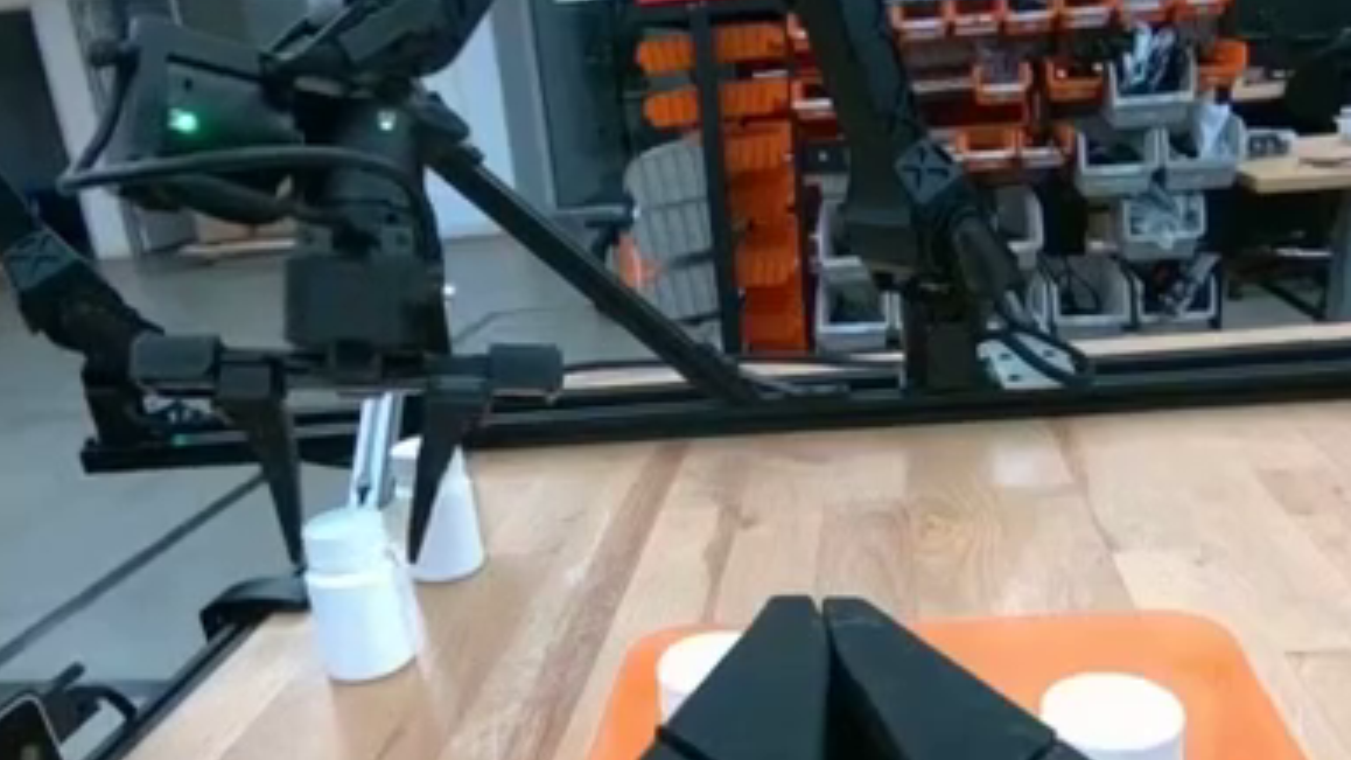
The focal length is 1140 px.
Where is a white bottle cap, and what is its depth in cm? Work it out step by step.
Position in the image: (1111, 716)
Opposite edges: (1061, 681), (1182, 759)
Span in the image = √((1182 − 1061)² + (759 − 681)²) = 144 px
Actual span ≈ 3.7 cm
Distance from the camera = focal length × actual span / span in the image = 1140 × 3.7 / 144 = 29.3 cm
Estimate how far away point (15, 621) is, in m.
2.51
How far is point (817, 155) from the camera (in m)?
2.47
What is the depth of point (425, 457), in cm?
51.0
